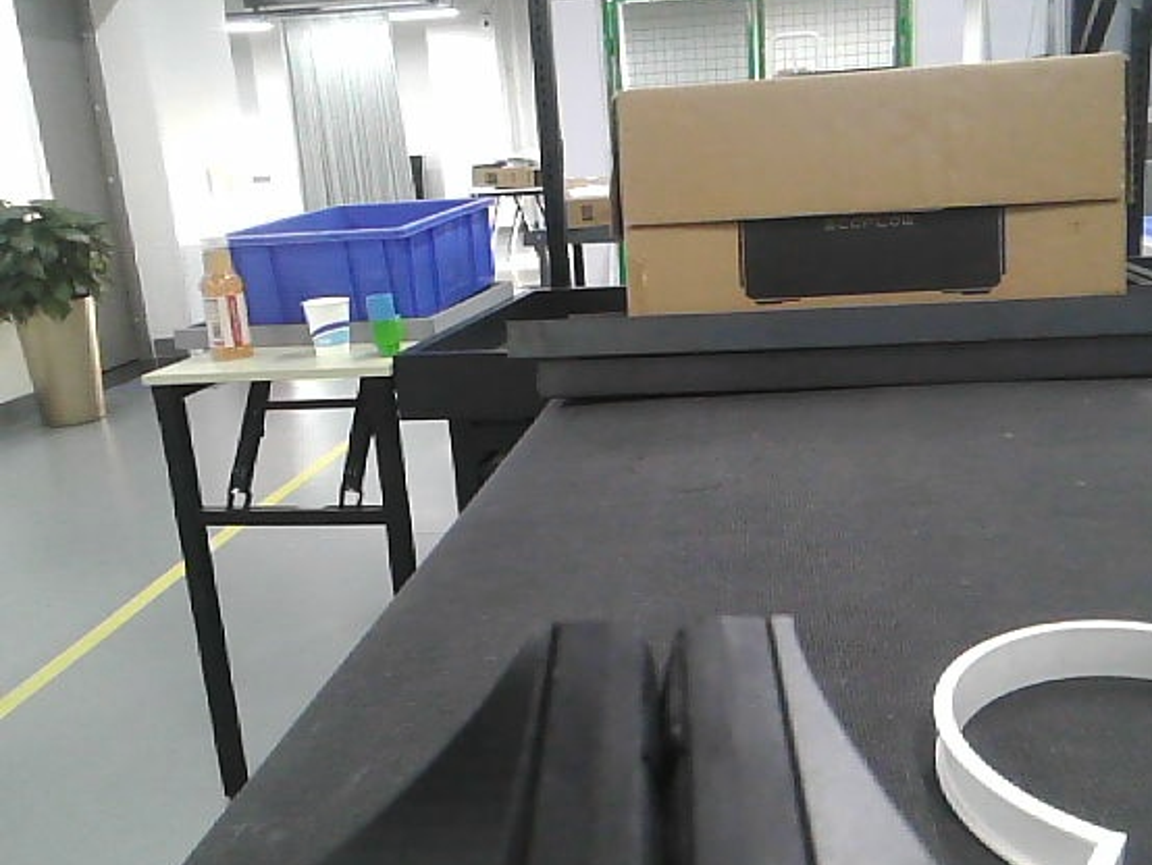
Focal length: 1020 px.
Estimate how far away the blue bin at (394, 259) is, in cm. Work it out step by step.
Real size ≈ 47.0 cm
Edge pixels: (237, 268), (490, 255)
Size in the image = √((490 − 237)² + (268 − 255)²) = 253 px
Distance = focal length × real size / size in the image = 1020 × 47.0 / 253 = 189.5 cm
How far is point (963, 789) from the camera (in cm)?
36.0
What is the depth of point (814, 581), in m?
0.58
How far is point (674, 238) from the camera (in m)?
1.09
